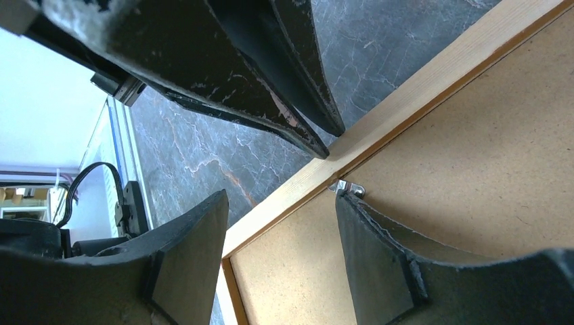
the brown backing board near (469, 179) left-right relation to gripper	Right.
jaw tips to the small metal clip near (341, 185) forward along the gripper's pointing direction	0.6cm.
the small metal clip near (341, 185) lateral side vs the fingertips	Right.
